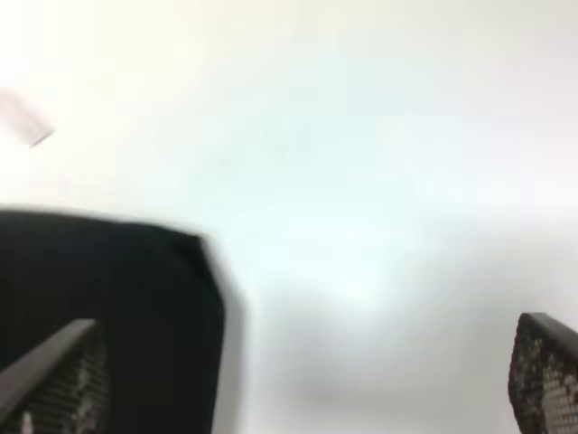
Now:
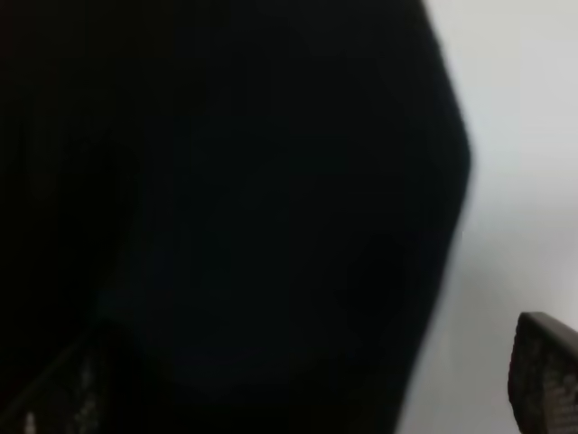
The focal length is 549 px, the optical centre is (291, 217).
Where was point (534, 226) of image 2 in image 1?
[299, 341]
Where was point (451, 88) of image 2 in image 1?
[210, 264]
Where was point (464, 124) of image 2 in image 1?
[226, 285]
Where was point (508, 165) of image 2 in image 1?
[269, 304]
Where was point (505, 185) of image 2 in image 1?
[269, 317]
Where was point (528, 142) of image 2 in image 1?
[280, 285]
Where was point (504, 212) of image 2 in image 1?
[273, 335]
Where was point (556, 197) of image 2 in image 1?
[312, 318]
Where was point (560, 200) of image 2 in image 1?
[316, 319]
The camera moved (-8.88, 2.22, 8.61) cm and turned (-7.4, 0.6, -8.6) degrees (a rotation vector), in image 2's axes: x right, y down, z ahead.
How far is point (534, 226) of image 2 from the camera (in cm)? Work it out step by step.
In image 1: (299, 341)
Lens distortion: small
Without the rotation = (299, 341) rotated by (7.4, -0.6, 8.6) degrees = (280, 268)
Shift in x = 280 − 534 = -254 px
Pixels from centre = 280 − 291 = -11 px
Depth = (focal length × move right − pixels from centre × move ahead) / shift = (549 × (-8.88) − (-11) × 8.61) / (-254) = (-4875.12 − (-94.71)) / (-254) = -4780.41 / (-254) = 18.8 cm
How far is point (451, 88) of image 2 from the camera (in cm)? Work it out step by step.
In image 1: (210, 264)
Lens distortion: small
Without the rotation = (210, 264) rotated by (7.4, -0.6, 8.6) degrees = (203, 180)
Shift in x = 203 − 451 = -248 px
Pixels from centre = 203 − 291 = -88 px
Depth = (focal length × move right − pixels from centre × move ahead) / shift = (549 × (-8.88) − (-88) × 8.61) / (-248) = (-4875.12 − (-757.68)) / (-248) = -4117.44 / (-248) = 16.6 cm
